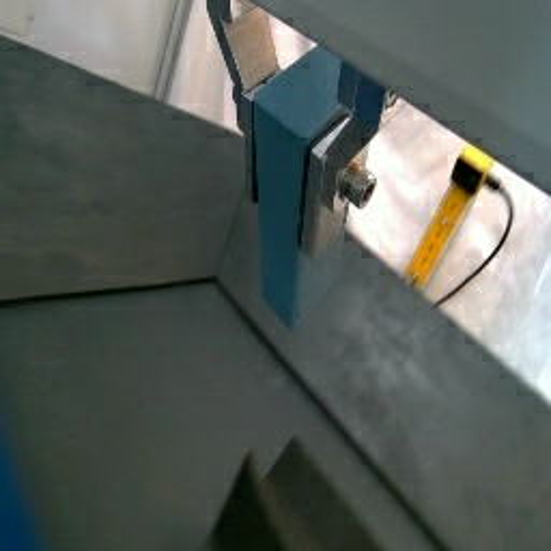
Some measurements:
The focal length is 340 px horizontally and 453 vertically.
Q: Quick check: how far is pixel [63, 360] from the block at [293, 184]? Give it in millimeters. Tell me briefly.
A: Pixel [63, 360] and the block at [293, 184] are 300 millimetres apart.
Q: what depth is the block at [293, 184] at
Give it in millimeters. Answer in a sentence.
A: Judging by eye, the block at [293, 184] is 121 millimetres from the camera.
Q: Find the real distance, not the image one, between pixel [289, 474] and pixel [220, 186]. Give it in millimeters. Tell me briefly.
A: Going straight from pixel [289, 474] to pixel [220, 186] covers 382 millimetres.
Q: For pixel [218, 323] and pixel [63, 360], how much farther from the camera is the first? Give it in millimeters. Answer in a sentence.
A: Along the optical axis, pixel [218, 323] is offset behind pixel [63, 360] by 170 millimetres.
